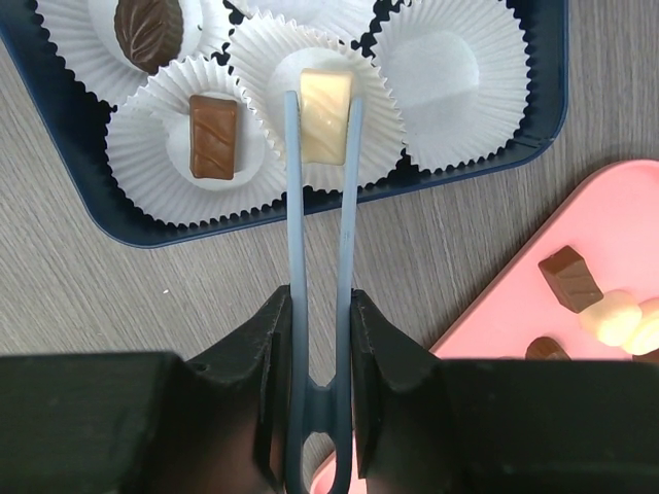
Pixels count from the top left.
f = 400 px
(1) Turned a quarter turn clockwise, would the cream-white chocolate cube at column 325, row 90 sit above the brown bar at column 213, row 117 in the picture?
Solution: No.
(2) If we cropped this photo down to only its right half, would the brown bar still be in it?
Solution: No.
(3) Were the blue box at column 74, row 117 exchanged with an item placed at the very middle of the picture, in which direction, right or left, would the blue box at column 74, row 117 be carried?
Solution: Right.
